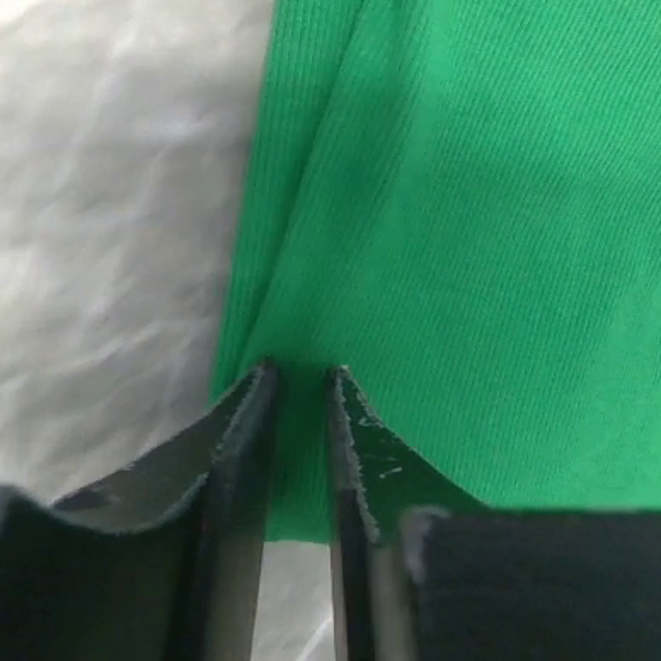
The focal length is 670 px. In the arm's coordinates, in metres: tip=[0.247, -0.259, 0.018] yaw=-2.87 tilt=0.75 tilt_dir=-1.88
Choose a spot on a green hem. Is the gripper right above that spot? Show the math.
Green hem: pixel (549, 193)
Going straight down, the gripper lands at: (290, 373)
Gap right in the picture: about 0.071 m
Gap up in the picture: about 0.038 m
Picture right, in the arm's axes = (cos(yaw), sin(yaw)) = (cos(-2.87), sin(-2.87)) = (-0.963, -0.268)
Picture up, in the arm's axes = (-sin(yaw), cos(yaw)) = (0.268, -0.963)
Move = gap right * picture right + gap up * picture up = 0.071 * (-0.963, -0.268) + 0.038 * (0.268, -0.963) = (-0.058, -0.056) m
New position = tip + move = (0.247, -0.259) + (-0.058, -0.056) = (0.189, -0.315) m
Distance to move = sqrt((-0.058)^2 + (-0.056)^2) = 0.081 m
Lined up (within 0.02 m)? 0.081 >= 0.02, so no
